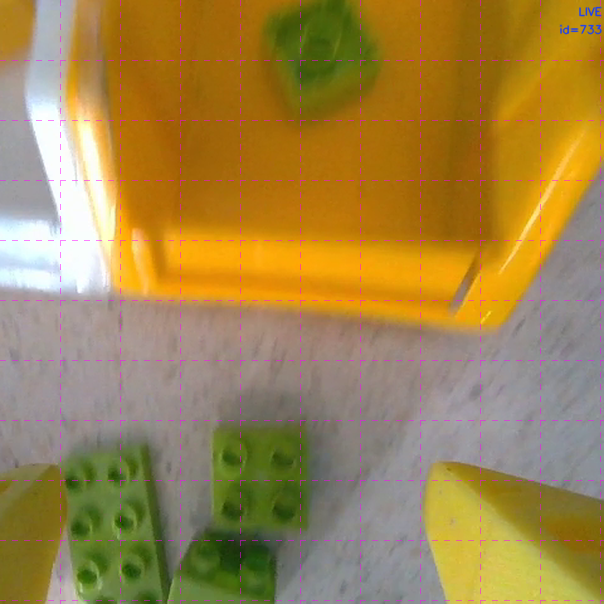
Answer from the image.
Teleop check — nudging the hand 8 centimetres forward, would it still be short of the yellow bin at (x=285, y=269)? No
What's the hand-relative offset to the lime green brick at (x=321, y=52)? Right 2.8 centimetres, up 7.6 centimetres, forward 12.6 centimetres
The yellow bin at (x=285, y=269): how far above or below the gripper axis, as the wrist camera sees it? Up 1.8 centimetres
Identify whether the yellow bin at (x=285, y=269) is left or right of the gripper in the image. Right
